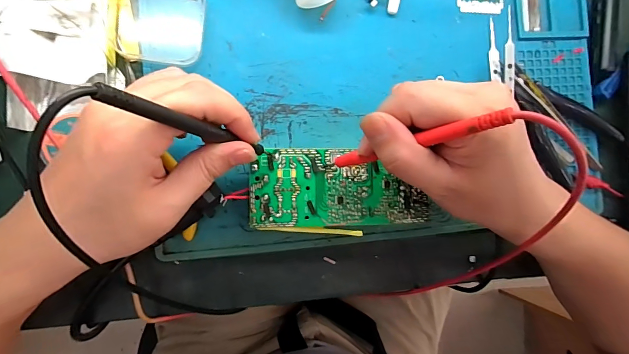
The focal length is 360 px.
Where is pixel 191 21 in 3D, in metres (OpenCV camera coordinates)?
(-0.093, -0.117, 0.269)

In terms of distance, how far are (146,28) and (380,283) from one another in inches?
10.47

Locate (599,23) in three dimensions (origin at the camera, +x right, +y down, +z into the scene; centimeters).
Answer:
(25.1, -13.5, 31.4)

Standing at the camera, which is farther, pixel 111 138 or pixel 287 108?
pixel 287 108

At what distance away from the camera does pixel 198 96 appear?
0.17 meters

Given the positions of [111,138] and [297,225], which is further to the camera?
[297,225]

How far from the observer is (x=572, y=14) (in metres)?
0.32

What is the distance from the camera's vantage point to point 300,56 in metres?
0.28

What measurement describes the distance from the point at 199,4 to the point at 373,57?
14.1 centimetres

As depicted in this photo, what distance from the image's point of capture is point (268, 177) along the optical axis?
254mm

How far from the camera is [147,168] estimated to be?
0.570ft

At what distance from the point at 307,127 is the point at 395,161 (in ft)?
0.36

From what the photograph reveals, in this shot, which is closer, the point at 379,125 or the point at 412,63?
the point at 379,125

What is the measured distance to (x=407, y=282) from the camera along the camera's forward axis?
28.9cm

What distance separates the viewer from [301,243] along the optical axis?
278mm

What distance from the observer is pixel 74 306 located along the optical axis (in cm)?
24.5

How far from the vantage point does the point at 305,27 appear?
282 millimetres

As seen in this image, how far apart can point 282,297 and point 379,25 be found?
0.23 metres

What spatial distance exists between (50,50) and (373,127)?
23.2 cm

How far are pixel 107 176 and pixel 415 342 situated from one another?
0.51 metres

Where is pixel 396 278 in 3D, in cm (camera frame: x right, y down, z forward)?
(6.7, 8.2, 28.9)

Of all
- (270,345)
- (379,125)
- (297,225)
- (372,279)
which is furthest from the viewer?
(270,345)

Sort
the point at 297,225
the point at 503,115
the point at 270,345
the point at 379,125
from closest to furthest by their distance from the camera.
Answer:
the point at 503,115
the point at 379,125
the point at 297,225
the point at 270,345
